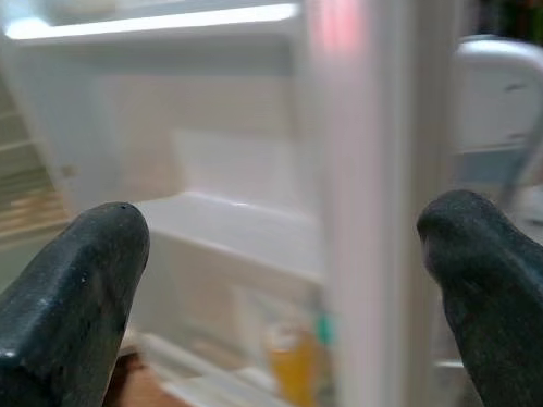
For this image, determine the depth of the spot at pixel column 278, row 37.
Maybe 13.6 in.
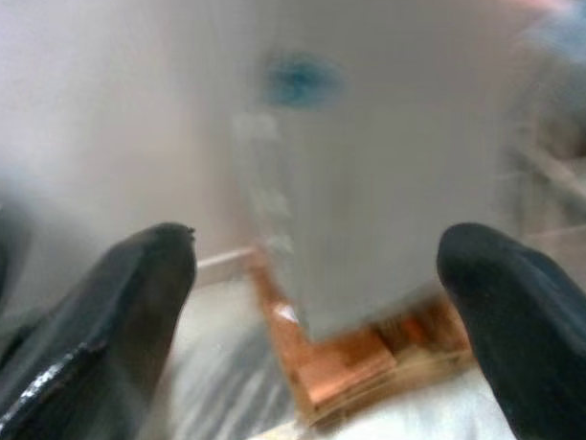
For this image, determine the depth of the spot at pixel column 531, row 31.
Maybe 21.9 in.
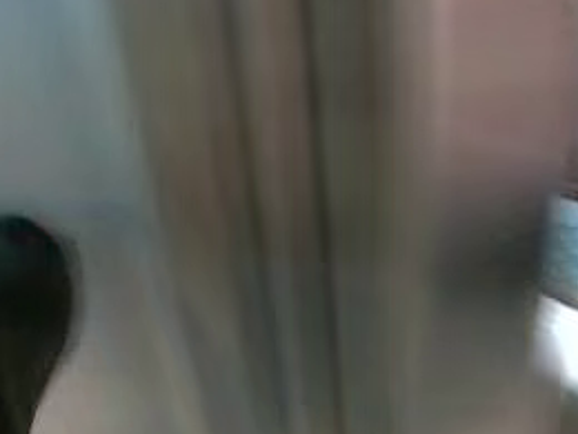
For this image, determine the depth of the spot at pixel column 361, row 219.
Maybe 3.7 in.
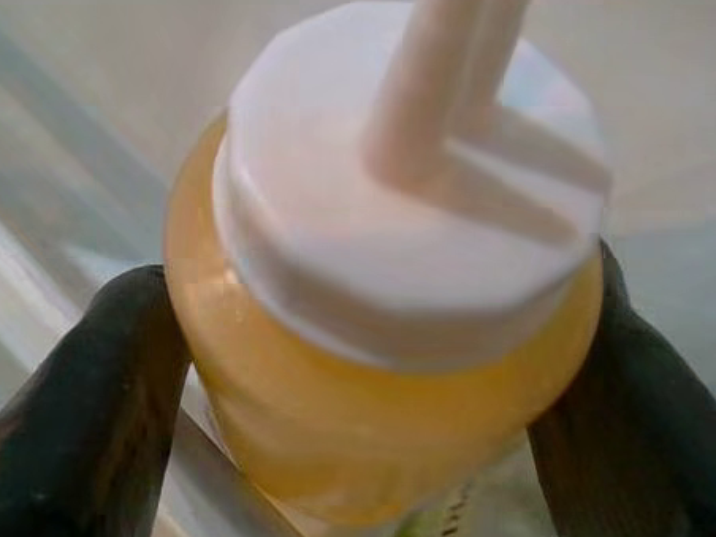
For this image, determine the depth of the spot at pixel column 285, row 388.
Maybe 2.5 in.
